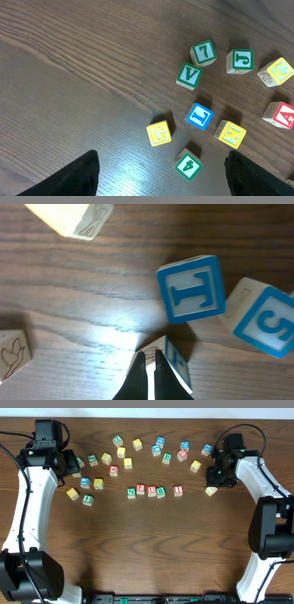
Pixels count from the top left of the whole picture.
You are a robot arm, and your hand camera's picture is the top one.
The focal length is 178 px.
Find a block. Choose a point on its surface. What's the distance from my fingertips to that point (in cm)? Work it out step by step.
Where the fingertips would meet: at (159, 160), depth ~ 9.5 cm
Block: at (280, 114), depth ~ 24.6 cm
Ahead = object depth - fingertip depth = 24.6 - 9.5 = 15.1 cm
Right of the fingertips ~ 16.9 cm
Down from the fingertips ~ -1.2 cm
Distance = sqrt(ahead**2 + right**2 + down**2) = sqrt(15.1**2 + 16.9**2 + (-1.2)**2) = 22.7 cm
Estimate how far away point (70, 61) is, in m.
0.302
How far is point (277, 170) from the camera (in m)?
0.271
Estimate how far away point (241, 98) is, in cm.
28.1
